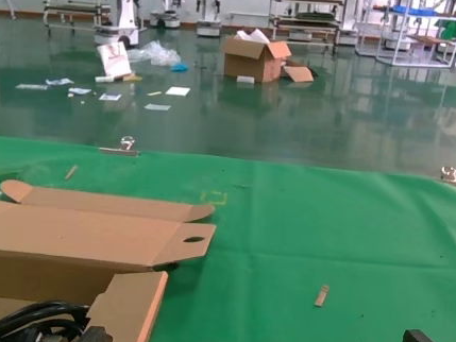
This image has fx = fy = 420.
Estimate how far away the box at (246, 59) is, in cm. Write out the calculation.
Physical span ≈ 55.1 cm
Endpoints: (225, 58), (280, 63)
Span in the image = √((280 - 225)² + (63 - 58)²) = 55 px
Depth = focal length · physical span / span in the image = 420 · 55.1 / 55 = 420.8 cm
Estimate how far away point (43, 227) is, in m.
0.48
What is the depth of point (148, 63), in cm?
445.2
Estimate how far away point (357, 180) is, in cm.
70.5
